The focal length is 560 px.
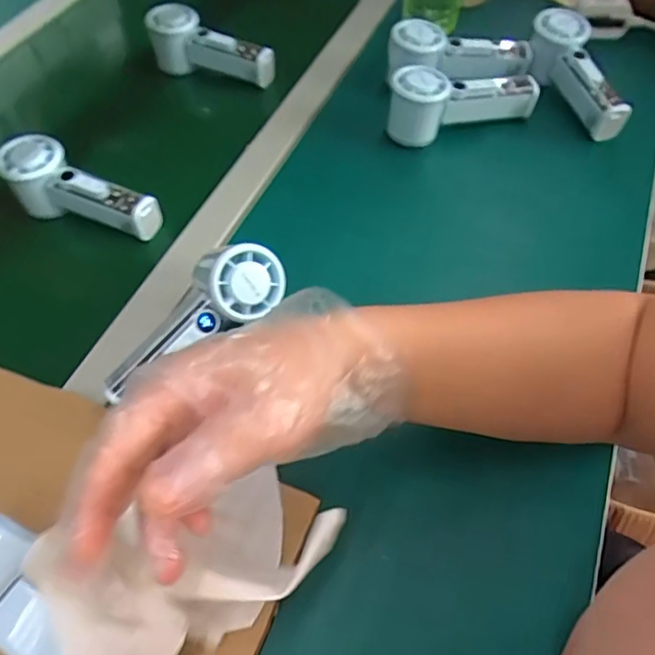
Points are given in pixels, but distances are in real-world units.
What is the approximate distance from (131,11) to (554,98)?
836 millimetres

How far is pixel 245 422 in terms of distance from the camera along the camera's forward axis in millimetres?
216

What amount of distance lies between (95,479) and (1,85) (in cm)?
93.2

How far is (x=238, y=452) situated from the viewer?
0.213 metres

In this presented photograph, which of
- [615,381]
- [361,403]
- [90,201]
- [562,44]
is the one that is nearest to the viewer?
[361,403]

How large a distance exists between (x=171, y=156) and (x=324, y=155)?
913 mm

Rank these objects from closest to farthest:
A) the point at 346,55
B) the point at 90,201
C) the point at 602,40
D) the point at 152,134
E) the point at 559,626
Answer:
the point at 559,626 → the point at 90,201 → the point at 602,40 → the point at 346,55 → the point at 152,134

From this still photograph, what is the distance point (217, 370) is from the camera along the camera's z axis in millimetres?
232

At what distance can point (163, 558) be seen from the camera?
243mm

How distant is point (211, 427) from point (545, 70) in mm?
537

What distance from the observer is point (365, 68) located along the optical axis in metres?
0.589

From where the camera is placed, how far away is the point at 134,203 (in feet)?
1.618

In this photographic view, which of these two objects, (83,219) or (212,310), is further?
(83,219)

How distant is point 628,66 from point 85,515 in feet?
2.744

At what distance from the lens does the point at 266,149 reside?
0.571 m

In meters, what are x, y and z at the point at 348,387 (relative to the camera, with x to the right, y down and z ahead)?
(0.009, 0.025, 0.238)

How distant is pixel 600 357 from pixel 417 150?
1.093 ft

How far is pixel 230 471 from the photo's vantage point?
0.211 meters

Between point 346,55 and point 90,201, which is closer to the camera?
point 90,201

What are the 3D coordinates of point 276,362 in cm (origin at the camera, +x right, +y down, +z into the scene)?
(-2.2, 1.5, 23.7)

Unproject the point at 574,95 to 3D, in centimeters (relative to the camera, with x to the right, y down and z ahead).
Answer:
(25.3, -23.8, 56.6)

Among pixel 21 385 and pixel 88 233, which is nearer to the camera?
pixel 21 385

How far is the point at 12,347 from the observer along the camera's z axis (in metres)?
0.575
